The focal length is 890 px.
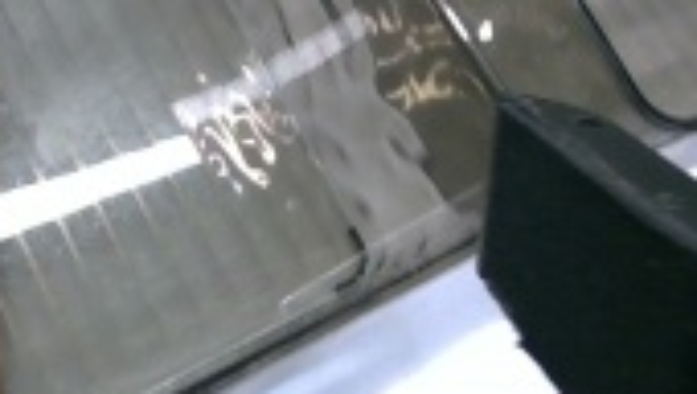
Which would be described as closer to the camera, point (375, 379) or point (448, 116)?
point (448, 116)

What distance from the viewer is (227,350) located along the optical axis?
0.711 ft

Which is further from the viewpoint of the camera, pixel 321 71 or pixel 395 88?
pixel 321 71

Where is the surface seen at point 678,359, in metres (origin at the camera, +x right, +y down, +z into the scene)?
(0.026, 0.013, 0.080)

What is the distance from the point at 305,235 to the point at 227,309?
2.9cm

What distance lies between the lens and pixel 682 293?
0.078m

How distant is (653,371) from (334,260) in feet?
0.506

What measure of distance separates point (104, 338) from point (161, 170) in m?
0.044

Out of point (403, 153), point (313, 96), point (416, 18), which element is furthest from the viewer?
point (313, 96)

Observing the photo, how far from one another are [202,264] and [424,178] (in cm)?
5.8

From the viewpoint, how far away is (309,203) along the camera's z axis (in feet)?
0.775

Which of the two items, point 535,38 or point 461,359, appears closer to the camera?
point 535,38

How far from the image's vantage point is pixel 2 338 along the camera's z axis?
7.73 inches

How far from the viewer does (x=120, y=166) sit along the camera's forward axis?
8.63 inches

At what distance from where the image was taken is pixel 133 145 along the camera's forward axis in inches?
8.74

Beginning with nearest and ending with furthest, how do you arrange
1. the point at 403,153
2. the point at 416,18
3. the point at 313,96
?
the point at 416,18 < the point at 403,153 < the point at 313,96

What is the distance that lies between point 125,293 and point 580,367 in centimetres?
14.0

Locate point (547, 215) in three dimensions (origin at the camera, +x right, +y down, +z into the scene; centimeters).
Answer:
(1.9, 0.2, 9.5)

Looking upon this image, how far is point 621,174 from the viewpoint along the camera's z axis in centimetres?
8.7

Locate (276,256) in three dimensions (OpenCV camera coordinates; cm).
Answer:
(-1.9, 1.5, 22.9)

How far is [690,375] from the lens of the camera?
0.259ft

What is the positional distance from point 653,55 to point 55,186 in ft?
0.621

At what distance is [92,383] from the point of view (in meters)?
0.202
